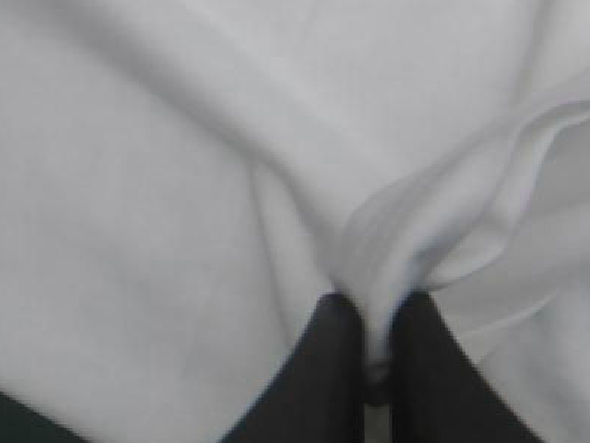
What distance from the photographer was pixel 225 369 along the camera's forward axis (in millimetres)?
241

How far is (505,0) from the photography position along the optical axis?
0.22 m

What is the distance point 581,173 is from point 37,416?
198 millimetres

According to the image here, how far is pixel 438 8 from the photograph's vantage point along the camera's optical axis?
23.3 centimetres

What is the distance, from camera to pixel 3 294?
272mm

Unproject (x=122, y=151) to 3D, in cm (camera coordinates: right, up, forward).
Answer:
(-6.0, 2.5, 26.6)

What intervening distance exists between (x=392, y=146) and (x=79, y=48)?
0.389ft

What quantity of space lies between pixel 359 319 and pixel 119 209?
0.17 metres

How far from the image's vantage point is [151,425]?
0.819 feet

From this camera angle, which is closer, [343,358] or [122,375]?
[343,358]

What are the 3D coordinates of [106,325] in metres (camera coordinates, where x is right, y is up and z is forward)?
(-0.062, -0.034, 0.257)

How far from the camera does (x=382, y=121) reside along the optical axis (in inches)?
9.49

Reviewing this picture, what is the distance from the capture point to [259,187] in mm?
249

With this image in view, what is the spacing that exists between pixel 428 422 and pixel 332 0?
18.7cm

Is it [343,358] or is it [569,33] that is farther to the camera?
[569,33]

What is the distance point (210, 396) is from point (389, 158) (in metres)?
0.09

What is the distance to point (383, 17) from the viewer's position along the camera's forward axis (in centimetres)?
23.9

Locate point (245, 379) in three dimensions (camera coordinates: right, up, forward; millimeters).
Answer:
(-15, -49, 237)

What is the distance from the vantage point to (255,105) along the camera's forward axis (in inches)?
9.70

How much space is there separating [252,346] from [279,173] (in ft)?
0.18
